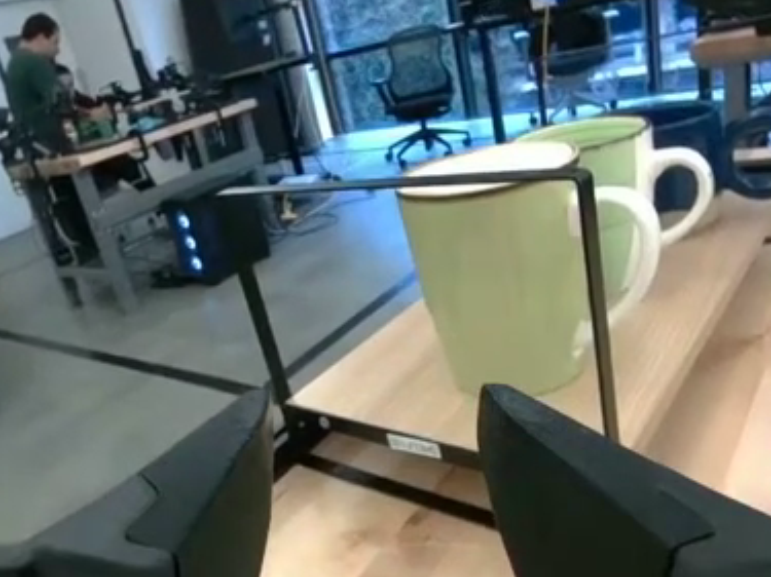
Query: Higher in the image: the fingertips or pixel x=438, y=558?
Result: In the image, the fingertips appear higher than pixel x=438, y=558.
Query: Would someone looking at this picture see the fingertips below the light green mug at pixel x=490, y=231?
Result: Yes.
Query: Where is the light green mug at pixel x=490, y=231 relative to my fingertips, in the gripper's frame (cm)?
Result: Move the gripper 7.4 cm right, 2.1 cm down and 21.2 cm forward.
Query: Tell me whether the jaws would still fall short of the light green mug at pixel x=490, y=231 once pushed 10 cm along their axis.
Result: Yes.
